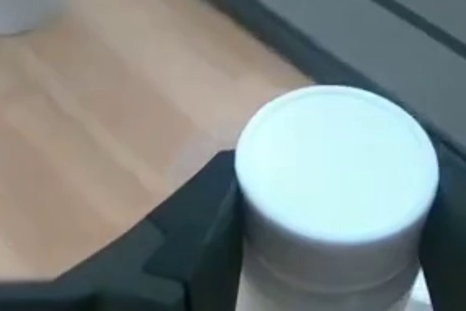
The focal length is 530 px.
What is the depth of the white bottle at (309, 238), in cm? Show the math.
Real size: about 2.9 cm
Edge pixels: (246, 238), (417, 238)
Apparent size = 417 - 246 = 171 px
Distance = focal length * real size / apparent size = 530 * 2.9 / 171 = 9.0 cm
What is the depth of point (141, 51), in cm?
41.8
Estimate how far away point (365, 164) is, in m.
0.093
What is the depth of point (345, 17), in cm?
192.8
